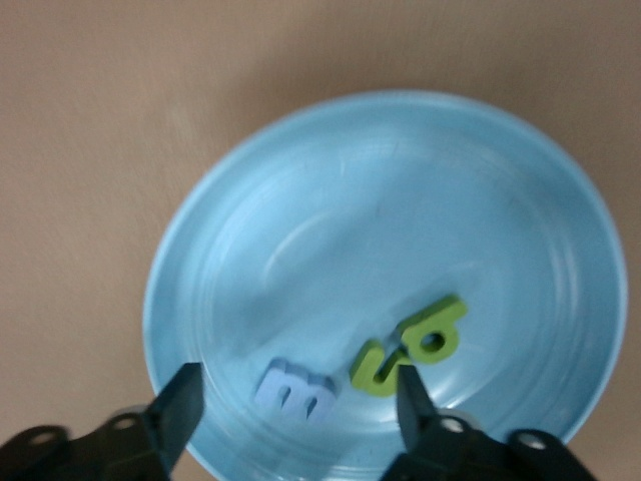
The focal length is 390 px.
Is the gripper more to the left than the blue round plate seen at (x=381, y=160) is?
yes
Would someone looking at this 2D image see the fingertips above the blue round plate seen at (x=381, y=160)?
no
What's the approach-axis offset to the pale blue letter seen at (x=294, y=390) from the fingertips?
0.9 inches
